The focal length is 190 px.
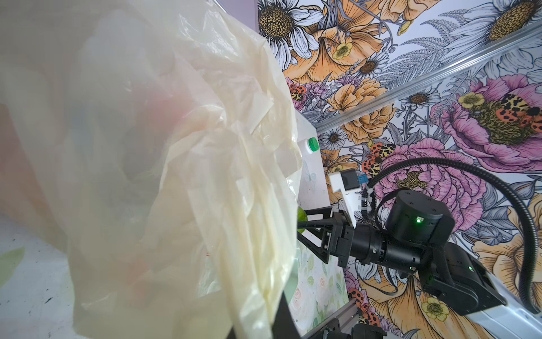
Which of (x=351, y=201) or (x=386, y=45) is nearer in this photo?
(x=351, y=201)

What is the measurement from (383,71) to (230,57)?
0.813 metres

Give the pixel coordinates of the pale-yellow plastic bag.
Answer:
(176, 176)

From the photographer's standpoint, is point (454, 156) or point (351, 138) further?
point (351, 138)

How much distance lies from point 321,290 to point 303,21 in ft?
2.474

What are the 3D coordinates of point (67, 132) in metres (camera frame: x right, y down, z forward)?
(-0.118, -0.017, 0.113)

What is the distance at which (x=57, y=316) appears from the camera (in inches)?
7.20

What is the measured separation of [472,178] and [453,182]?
0.153ft

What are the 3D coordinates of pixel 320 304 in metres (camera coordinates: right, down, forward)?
(0.166, 0.386, 0.555)

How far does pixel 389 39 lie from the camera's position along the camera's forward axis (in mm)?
627

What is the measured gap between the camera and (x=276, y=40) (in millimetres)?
602

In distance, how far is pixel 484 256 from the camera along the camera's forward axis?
576 millimetres

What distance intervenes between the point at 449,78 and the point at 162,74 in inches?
40.50

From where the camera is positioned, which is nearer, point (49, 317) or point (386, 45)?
point (49, 317)

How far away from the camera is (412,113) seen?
0.789 metres

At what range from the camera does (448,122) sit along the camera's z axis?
707 millimetres

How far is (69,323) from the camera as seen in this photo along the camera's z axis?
187 mm

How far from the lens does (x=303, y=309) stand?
19.06 inches
